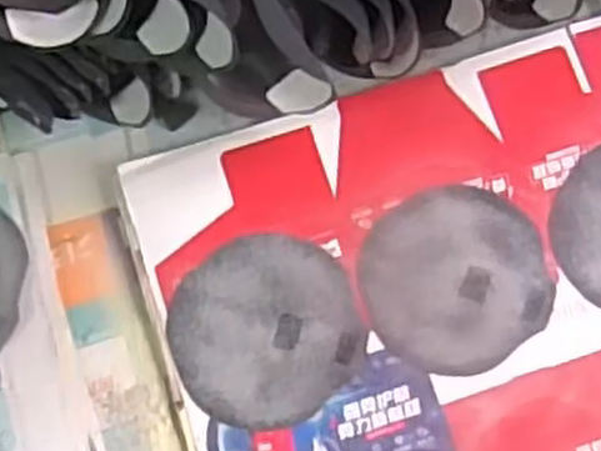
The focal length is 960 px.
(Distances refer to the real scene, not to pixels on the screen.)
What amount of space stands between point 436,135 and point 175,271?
24.1cm

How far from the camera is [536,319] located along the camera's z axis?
2.447 ft

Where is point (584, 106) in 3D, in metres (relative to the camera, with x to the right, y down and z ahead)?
(0.240, -0.100, 0.798)

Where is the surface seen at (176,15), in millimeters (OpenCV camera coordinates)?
(-90, -154, 715)

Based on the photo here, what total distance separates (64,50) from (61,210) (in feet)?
0.466

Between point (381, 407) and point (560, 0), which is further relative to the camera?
point (560, 0)

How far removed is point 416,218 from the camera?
77.5cm

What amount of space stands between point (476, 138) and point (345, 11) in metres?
0.155

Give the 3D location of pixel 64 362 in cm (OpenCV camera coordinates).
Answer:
(-18.5, 10.8, 77.3)

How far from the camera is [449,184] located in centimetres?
78.3

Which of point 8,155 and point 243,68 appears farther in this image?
point 8,155

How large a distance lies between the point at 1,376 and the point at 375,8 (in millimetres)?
411

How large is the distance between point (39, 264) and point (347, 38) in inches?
12.21

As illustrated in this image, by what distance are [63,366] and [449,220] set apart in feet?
1.074

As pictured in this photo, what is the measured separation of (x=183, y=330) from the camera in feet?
2.486

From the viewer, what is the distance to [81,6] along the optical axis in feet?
2.273

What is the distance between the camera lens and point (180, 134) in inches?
32.59

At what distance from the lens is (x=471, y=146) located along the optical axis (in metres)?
0.792

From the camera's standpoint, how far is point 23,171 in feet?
2.712

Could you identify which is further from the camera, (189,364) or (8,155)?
(8,155)

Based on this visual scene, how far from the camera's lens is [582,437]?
713mm
